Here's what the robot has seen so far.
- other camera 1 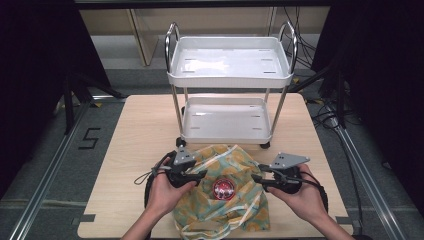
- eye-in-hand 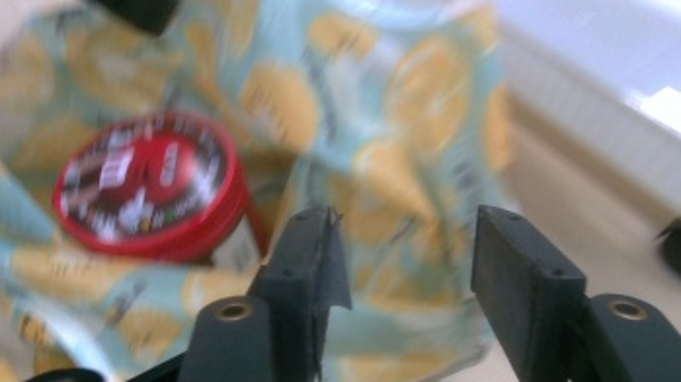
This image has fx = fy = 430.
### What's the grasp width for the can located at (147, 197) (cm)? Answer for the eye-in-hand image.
6.6 centimetres

